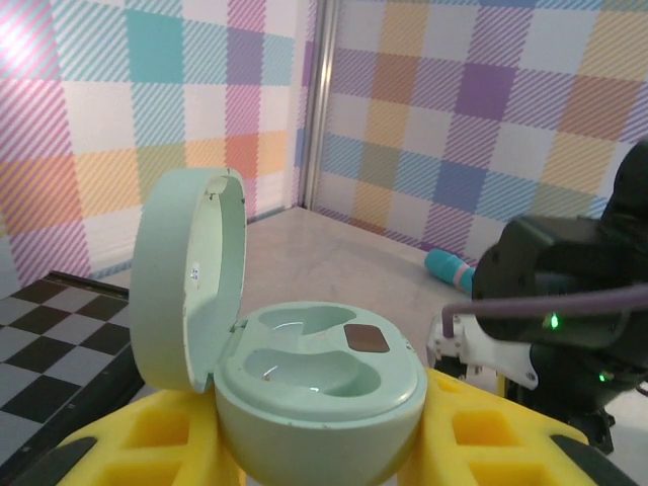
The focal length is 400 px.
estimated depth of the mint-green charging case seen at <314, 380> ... 0.073m
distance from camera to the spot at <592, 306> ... 0.182m
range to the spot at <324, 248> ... 0.726m
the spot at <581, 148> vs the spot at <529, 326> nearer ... The spot at <529, 326>
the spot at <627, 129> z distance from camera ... 0.607m
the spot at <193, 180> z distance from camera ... 0.063m
